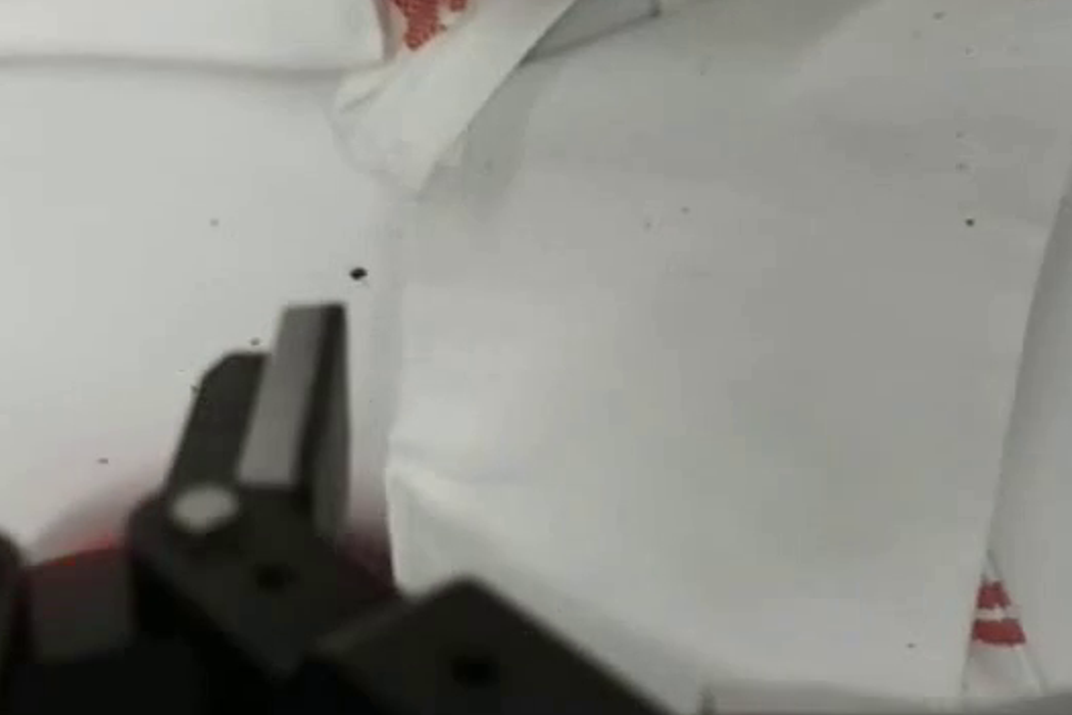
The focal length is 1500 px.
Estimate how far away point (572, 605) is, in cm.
39.4
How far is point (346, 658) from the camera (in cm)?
9.3
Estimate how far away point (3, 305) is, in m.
0.383
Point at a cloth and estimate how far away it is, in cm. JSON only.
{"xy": [725, 237], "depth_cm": 34.6}
